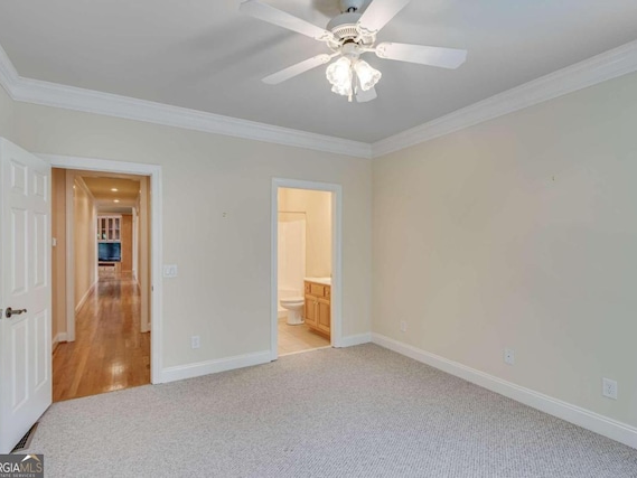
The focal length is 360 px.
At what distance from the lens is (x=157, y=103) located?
3388mm

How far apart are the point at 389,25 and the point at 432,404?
2819 millimetres

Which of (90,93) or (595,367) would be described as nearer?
(595,367)

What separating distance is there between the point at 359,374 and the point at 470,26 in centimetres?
309

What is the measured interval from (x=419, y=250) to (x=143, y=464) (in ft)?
10.2

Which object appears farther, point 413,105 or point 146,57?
point 413,105

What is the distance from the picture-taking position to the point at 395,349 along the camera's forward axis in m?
4.35

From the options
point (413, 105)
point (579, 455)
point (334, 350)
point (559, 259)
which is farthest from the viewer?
point (334, 350)

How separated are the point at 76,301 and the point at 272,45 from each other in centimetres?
664

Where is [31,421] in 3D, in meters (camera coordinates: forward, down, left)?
(2.64, 1.31, 2.05)

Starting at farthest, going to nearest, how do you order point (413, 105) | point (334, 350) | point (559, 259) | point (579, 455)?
point (334, 350), point (413, 105), point (559, 259), point (579, 455)

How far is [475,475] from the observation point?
205 centimetres

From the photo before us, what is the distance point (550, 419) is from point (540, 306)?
85 centimetres

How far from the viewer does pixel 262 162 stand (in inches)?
159

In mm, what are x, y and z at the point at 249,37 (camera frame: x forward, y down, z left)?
(2260, -1260, 432)

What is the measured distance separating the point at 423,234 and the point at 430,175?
0.65 meters

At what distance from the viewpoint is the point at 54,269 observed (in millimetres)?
4955

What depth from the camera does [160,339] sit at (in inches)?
137

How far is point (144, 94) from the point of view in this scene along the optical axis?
3.18 metres

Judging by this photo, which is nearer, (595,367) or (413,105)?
(595,367)

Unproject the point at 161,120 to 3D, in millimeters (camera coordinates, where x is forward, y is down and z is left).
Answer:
(3492, -1138, 1499)

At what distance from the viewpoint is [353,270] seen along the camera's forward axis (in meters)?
4.68

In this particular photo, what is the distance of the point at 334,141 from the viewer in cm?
443
